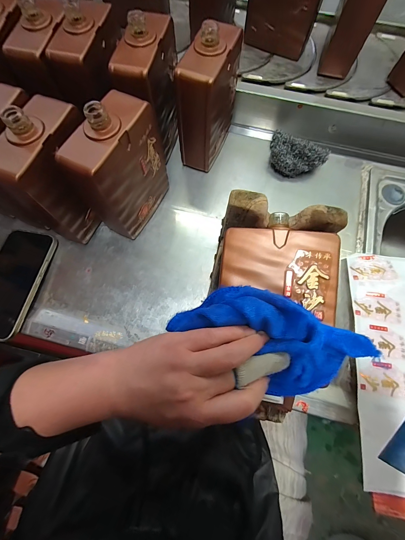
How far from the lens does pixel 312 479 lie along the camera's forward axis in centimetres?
84.4

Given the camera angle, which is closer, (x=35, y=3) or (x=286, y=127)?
(x=35, y=3)

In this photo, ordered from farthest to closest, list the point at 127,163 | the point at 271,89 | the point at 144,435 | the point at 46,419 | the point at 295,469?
1. the point at 271,89
2. the point at 295,469
3. the point at 144,435
4. the point at 127,163
5. the point at 46,419

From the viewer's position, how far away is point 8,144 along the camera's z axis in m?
0.252

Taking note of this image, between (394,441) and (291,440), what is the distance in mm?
251

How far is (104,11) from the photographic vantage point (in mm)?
310

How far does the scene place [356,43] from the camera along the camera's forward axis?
386 millimetres

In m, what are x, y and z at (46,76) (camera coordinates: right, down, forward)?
(-0.207, -0.256, 0.322)

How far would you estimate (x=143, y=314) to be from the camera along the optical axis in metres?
0.345

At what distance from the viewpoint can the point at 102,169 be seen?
249 mm

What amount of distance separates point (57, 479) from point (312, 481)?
896mm

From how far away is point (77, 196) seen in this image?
0.304 metres

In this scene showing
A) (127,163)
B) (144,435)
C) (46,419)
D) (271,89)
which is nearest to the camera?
(46,419)

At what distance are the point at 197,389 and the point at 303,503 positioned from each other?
353 mm

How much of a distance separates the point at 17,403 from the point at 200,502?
0.228 meters

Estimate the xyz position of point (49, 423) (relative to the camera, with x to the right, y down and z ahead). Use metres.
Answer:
(-0.127, 0.128, 0.203)

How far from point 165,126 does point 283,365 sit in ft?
1.206

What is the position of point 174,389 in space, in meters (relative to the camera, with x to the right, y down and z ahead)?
(-0.021, 0.092, 0.187)

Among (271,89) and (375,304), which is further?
(271,89)

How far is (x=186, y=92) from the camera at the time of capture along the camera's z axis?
29.7 cm

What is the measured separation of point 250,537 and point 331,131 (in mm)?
615

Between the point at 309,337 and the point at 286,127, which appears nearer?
the point at 309,337

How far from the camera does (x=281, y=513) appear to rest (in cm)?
34.6
